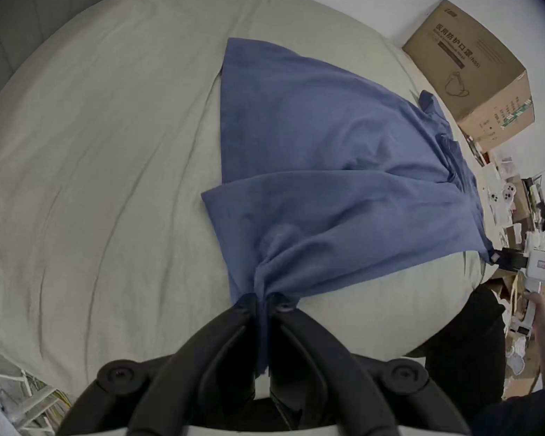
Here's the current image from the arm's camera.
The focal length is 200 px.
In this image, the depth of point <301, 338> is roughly 67 millimetres.
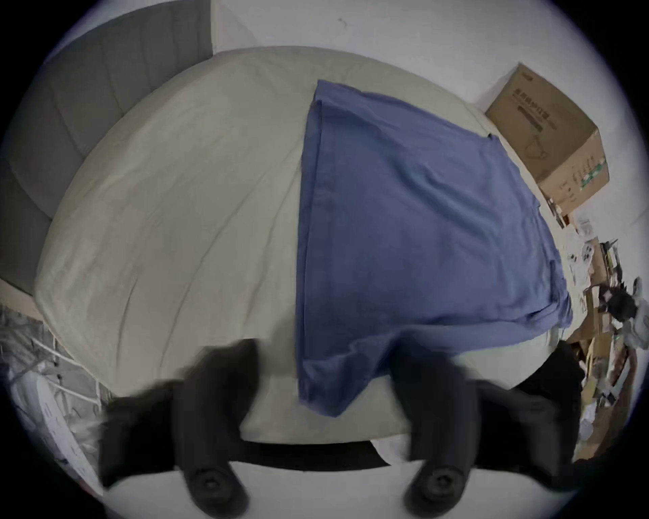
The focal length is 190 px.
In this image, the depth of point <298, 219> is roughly 158 millimetres.
